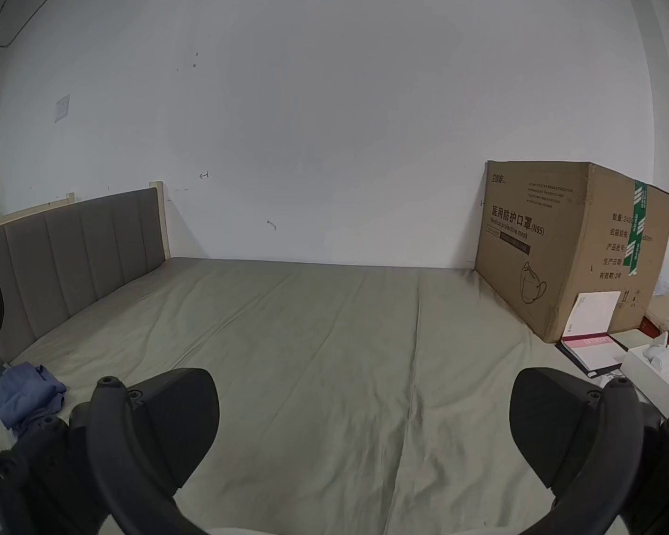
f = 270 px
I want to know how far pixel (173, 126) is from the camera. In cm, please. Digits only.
101.3
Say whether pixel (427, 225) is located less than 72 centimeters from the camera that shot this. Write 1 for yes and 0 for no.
0
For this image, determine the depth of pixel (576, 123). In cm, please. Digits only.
79.1
